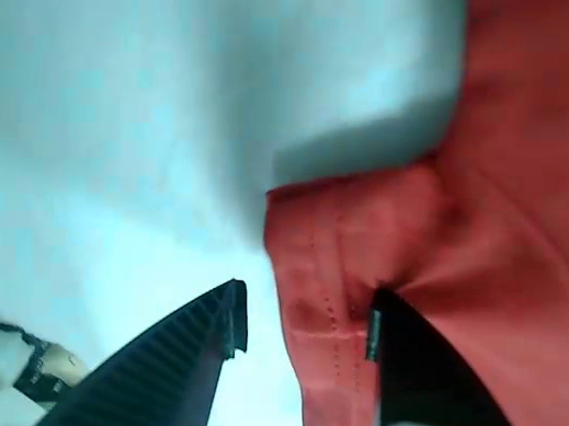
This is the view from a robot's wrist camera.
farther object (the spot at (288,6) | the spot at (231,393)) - the spot at (231,393)
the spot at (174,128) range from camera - 9.9 cm
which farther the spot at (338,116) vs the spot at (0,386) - the spot at (0,386)
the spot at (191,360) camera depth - 9.8 cm
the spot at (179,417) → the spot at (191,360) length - 1.5 cm
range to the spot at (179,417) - 8.5 cm
